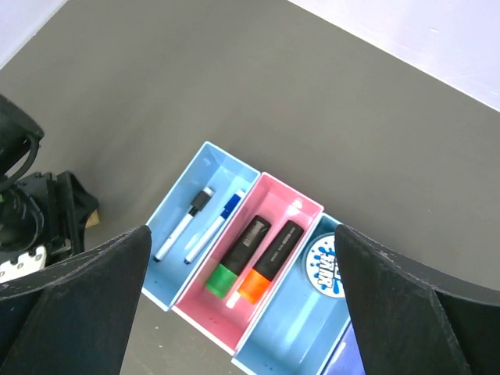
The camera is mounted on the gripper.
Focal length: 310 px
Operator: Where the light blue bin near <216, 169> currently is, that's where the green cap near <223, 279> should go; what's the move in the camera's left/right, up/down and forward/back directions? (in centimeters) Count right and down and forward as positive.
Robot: (-1.3, -13.0, 4.6)
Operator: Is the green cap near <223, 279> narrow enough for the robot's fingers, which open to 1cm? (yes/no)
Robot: No
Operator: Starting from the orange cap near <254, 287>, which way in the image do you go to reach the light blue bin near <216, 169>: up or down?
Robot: up
